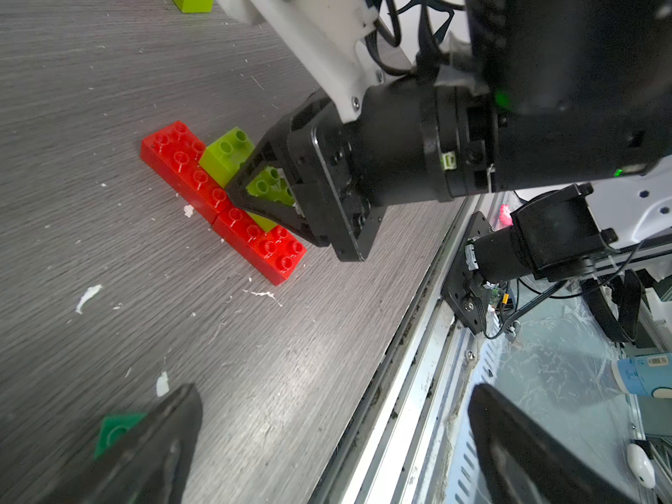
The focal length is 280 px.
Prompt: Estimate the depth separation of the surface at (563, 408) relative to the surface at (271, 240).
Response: 23.1cm

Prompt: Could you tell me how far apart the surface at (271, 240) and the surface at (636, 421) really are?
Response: 84.3cm

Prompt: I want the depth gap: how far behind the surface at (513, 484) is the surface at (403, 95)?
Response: 3.3cm

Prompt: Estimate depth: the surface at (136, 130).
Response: 19.4cm

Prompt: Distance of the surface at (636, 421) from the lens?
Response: 60.3cm

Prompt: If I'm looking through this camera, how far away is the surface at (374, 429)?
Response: 23.4cm

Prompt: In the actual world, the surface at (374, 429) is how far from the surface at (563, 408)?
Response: 38.0cm

